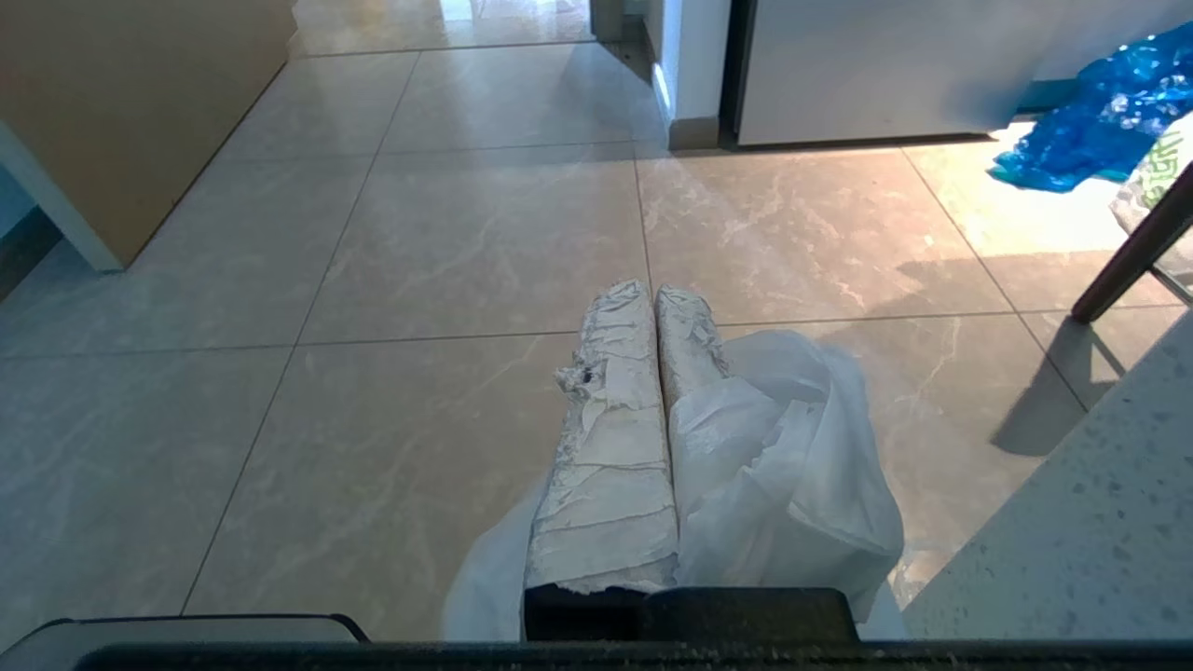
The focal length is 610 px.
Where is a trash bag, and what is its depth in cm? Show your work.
Pixel: (1091, 138)
Edge pixels: (1077, 84), (1146, 152)
Apparent size = √((1146 − 1077)² + (152 − 84)²) = 97 px
True size ≈ 21.7 cm
Depth = focal length × true size ÷ apparent size = 610 × 21.7 ÷ 97 = 136.5 cm
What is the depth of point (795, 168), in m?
1.361
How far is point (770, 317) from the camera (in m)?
1.030
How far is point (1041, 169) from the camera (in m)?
1.300
